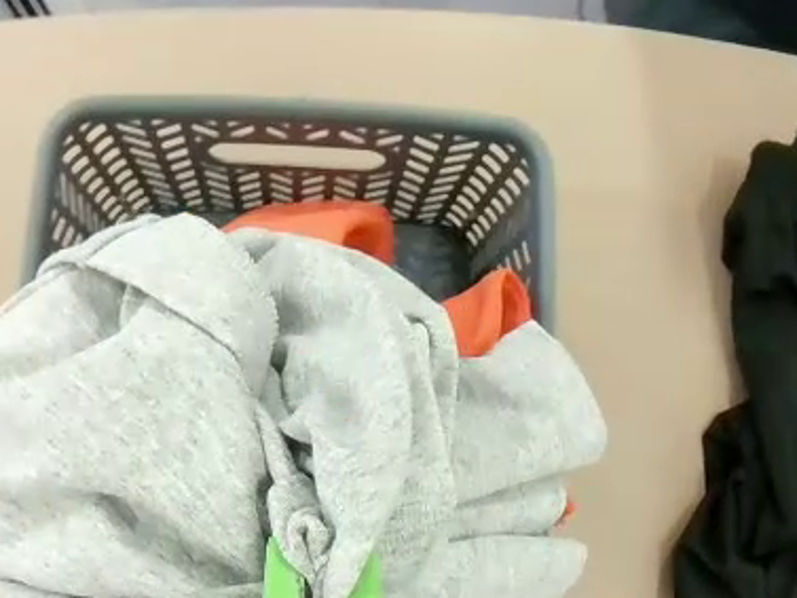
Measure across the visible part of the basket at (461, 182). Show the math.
True size ≈ 22.2 cm
Edges: (43, 177), (552, 225)
Size in pixels = √((552 - 43)² + (225 - 177)²) = 511 px
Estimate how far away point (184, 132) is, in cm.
34.2
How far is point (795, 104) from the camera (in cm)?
45.3
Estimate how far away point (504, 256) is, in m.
0.360
